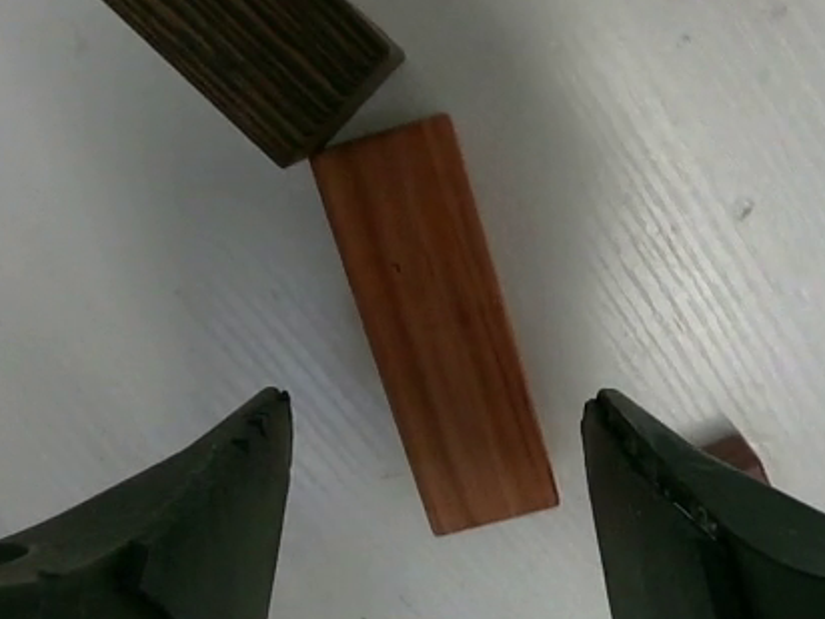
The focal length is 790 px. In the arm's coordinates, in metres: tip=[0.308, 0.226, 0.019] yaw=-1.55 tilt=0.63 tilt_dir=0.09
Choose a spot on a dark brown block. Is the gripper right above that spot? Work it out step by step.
Dark brown block: pixel (393, 187)
Spot straight below the gripper: (440, 377)
Error right in the image ≈ -0.009 m
Error up in the image ≈ 0.040 m
Image right, in the arm's axes = (cos(yaw), sin(yaw)) = (cos(-1.55), sin(-1.55)) = (0.021, -1.000)
Image up, in the arm's axes = (-sin(yaw), cos(yaw)) = (1.000, 0.021)
Move = error right × image right + error up × image up = -0.009 × (0.021, -1.000) + 0.040 × (1.000, 0.021) = (0.040, 0.010) m
Goal = tip + move = (0.308, 0.226) + (0.040, 0.010) = (0.348, 0.236) m
Length of the move = √(0.040² + 0.010²) = 0.041 m
Lined up (within 0.02 m)? 0.041 ≥ 0.02, so no
